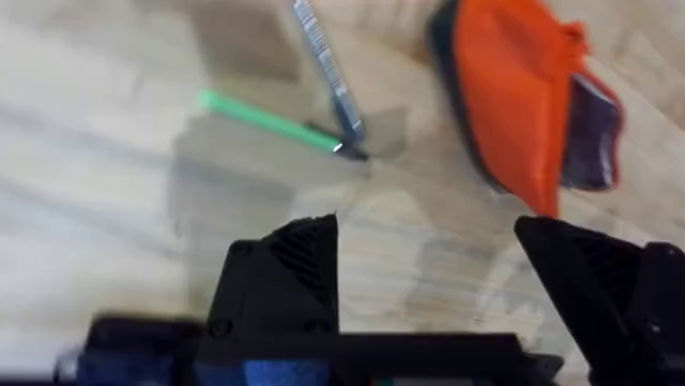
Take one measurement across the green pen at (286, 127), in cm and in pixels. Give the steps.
Real span ≈ 14.5 cm
Edges: (199, 96), (367, 157)
Apparent span = √((367 − 199)² + (157 − 96)²) = 179 px
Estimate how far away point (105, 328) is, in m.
0.31
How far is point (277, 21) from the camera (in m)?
0.28
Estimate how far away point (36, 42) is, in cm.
23.0
